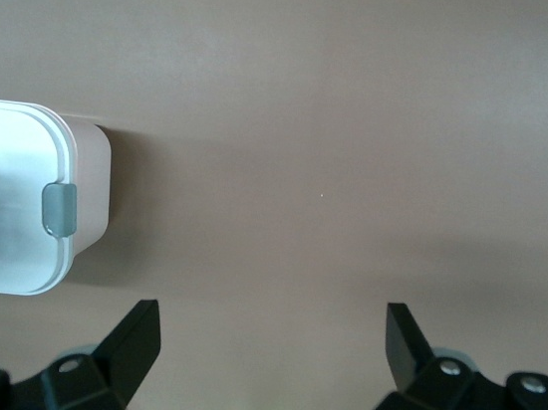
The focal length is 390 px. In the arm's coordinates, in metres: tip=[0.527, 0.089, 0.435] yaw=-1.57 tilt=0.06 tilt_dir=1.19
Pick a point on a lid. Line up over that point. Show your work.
Lid: at (28, 146)
Where the gripper would land: (308, 185)
Error right in the picture ≈ -0.326 m
Error up in the picture ≈ 0.067 m
Picture right, in the arm's axes = (cos(yaw), sin(yaw)) = (cos(-1.57), sin(-1.57)) = (0.001, -1.000)
Picture up, in the arm's axes = (-sin(yaw), cos(yaw)) = (1.000, 0.001)
Move = error right · picture right + error up · picture up = -0.326 · (0.001, -1.000) + 0.067 · (1.000, 0.001) = (0.067, 0.326) m
Target = tip + move = (0.527, 0.089) + (0.067, 0.326) = (0.594, 0.415) m
Distance to move = √(0.067² + 0.326²) = 0.333 m
Lined up already (within 0.02 m)? 0.333 ≥ 0.02, so no
